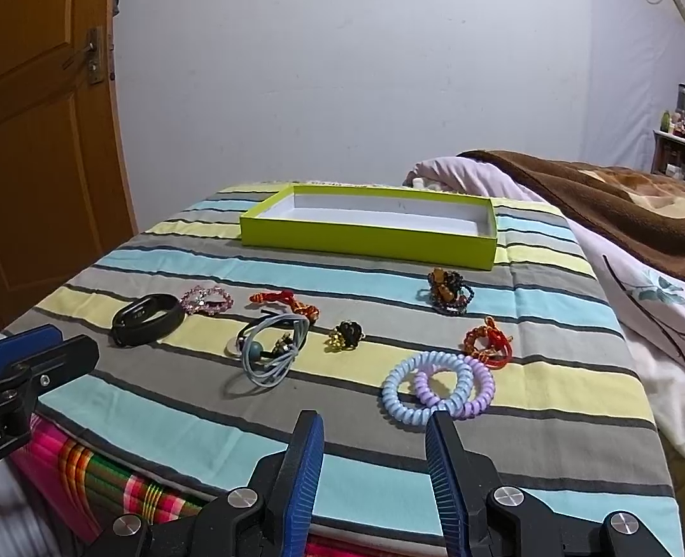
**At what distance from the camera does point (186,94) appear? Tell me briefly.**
The estimated depth of point (186,94) from the camera is 1254 mm.

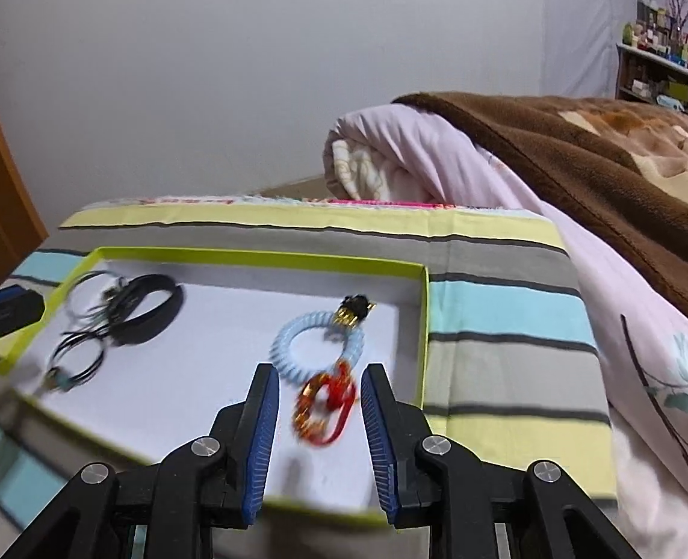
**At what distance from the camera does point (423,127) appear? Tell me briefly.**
The estimated depth of point (423,127) from the camera is 498 mm.

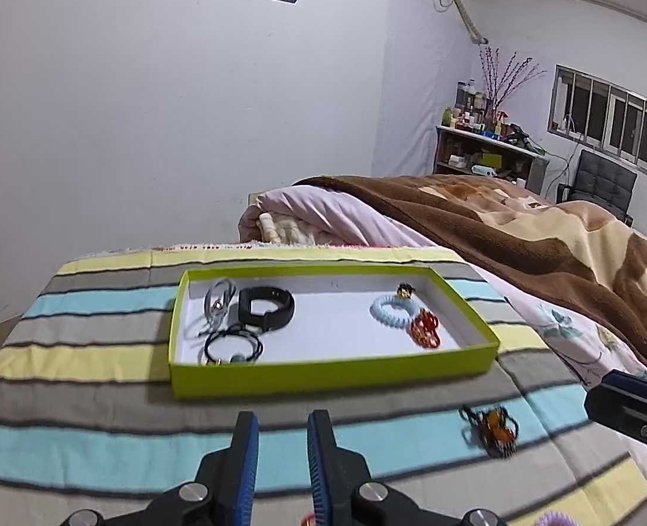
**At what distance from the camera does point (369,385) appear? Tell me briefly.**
The estimated depth of point (369,385) from the camera is 271 mm.

